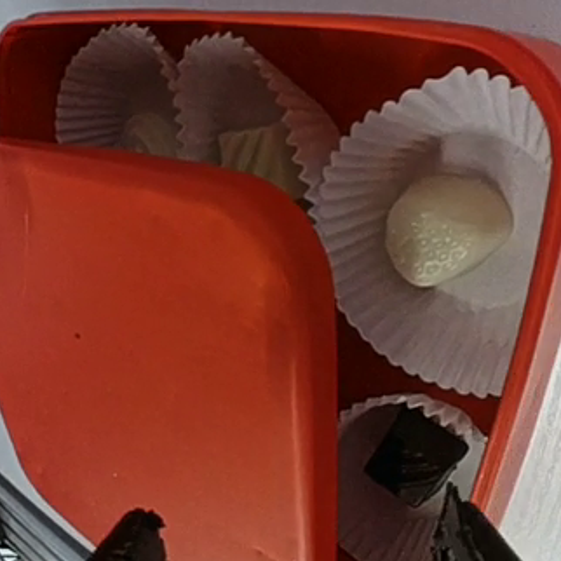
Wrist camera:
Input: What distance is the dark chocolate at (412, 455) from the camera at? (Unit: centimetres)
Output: 18.3 cm
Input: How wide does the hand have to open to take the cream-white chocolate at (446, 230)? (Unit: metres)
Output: 0.035 m
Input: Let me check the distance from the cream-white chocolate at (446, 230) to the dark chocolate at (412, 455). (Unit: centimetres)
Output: 7.7 cm
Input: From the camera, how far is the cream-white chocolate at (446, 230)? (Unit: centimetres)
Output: 15.6 cm
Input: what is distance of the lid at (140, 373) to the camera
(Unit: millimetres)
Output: 154 mm
